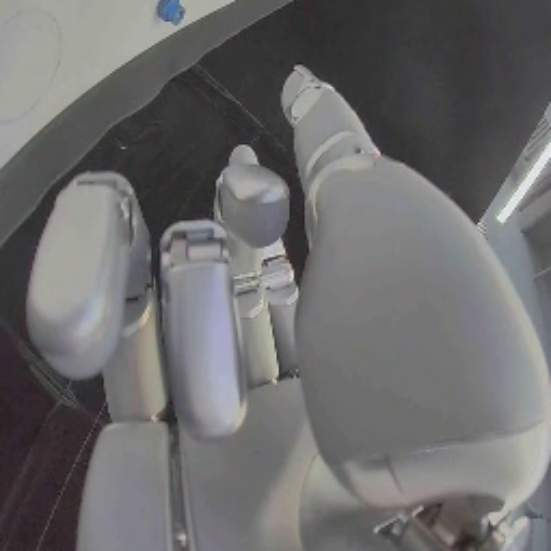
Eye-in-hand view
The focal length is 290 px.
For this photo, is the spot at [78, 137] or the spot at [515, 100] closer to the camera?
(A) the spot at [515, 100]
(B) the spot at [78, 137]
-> B
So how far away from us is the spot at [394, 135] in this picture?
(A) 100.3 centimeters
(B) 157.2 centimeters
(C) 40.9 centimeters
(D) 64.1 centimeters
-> A
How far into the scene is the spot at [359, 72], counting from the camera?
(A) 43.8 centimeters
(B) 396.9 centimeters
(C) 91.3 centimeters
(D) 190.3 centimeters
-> C
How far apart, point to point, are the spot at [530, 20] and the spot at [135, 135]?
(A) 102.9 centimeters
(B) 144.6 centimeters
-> B
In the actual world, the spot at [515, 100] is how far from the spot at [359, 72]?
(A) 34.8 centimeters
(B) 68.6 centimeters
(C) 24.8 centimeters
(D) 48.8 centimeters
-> B
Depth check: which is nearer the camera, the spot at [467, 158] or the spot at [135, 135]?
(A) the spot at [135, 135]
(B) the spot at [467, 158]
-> A
